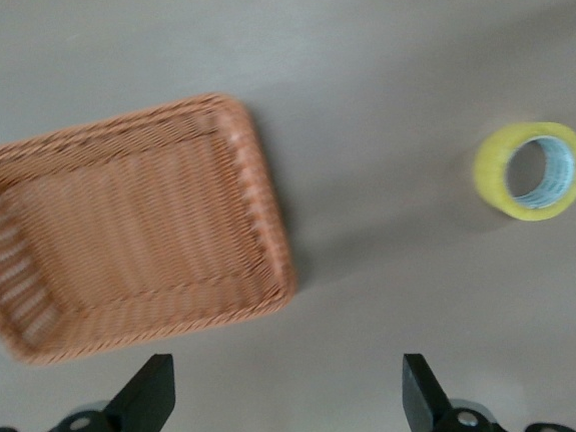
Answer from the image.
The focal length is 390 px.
Q: Robot, how far forward along the tool axis is the brown wicker basket located at (137, 231) from your fingertips, in cm?
A: about 30.7 centimeters
Q: If the end effector should aim straight at the brown wicker basket located at (137, 231), what in-plane move is needed, in cm?
A: left 20.4 centimeters, up 1.7 centimeters
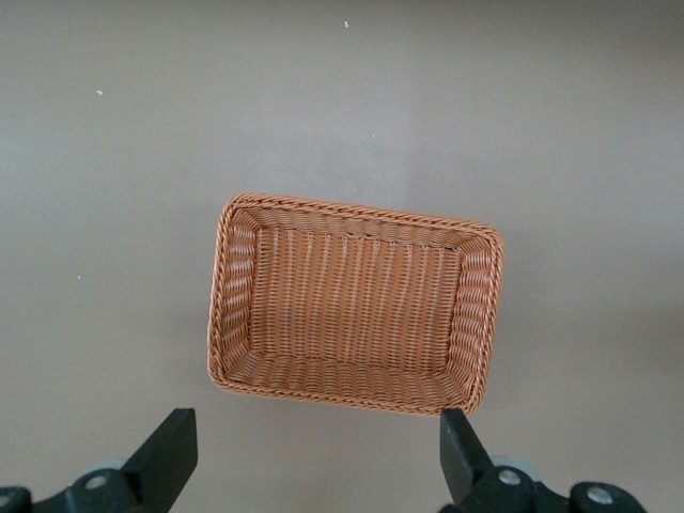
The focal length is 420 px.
Q: Robot, how far forward along the tool axis is the brown wicker basket located at (353, 305) from your fingertips, in cm?
A: about 39.2 centimeters
